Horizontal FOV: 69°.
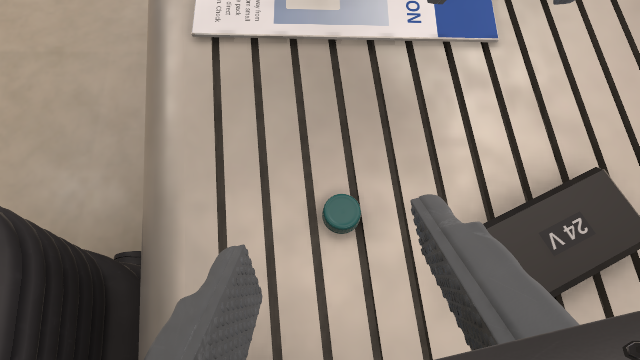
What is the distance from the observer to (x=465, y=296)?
0.350ft

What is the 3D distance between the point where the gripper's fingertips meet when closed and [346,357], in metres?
0.197

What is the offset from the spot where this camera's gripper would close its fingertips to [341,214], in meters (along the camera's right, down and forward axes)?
(0.012, 0.001, 0.194)

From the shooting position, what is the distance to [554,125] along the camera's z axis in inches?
16.91

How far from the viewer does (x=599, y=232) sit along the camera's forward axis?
0.360 meters

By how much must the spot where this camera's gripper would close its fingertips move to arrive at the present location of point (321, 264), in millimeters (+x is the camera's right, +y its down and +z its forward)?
(-4, 42, 200)

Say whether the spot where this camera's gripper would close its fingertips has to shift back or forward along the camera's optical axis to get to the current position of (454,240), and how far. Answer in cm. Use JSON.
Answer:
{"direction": "back", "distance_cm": 5.2}

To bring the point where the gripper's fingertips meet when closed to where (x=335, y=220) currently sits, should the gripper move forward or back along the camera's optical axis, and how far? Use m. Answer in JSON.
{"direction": "forward", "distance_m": 0.192}

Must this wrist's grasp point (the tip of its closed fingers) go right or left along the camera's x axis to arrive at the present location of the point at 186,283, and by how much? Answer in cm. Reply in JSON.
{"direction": "left", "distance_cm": 11.0}

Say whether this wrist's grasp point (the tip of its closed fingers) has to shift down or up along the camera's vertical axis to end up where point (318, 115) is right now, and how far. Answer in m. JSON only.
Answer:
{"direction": "up", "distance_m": 0.085}

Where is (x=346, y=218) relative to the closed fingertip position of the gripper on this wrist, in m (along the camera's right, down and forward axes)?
(0.016, 0.004, 0.193)

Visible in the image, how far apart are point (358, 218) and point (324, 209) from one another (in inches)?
1.11

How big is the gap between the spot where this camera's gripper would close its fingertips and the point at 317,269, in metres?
0.204

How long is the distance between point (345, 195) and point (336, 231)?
0.030m

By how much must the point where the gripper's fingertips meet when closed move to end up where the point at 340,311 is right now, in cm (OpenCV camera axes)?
(1.0, 7.4, 17.8)

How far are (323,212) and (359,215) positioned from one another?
2.9 cm

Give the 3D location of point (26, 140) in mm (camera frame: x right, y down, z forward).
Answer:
(-836, -113, 1338)

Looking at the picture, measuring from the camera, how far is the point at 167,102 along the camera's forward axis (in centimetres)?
42.5

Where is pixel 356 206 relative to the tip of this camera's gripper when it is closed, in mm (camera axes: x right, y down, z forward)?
(24, -6, 196)

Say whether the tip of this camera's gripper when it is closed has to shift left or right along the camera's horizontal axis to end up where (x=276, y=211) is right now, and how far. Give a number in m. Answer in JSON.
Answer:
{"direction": "left", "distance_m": 0.042}
